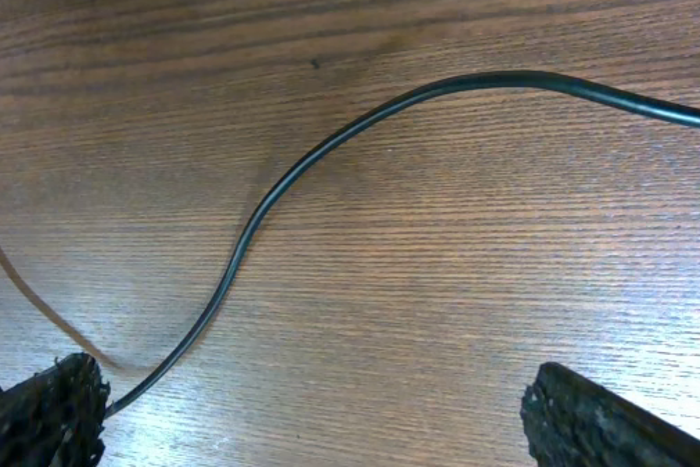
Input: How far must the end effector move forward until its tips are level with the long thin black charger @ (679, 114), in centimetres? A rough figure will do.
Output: About 8 cm, forward only.
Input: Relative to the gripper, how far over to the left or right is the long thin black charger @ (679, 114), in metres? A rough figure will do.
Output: Around 0.12 m right.
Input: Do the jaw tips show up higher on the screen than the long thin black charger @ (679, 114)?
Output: No.
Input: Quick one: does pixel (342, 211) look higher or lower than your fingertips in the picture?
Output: Pixel (342, 211) is higher in the picture.
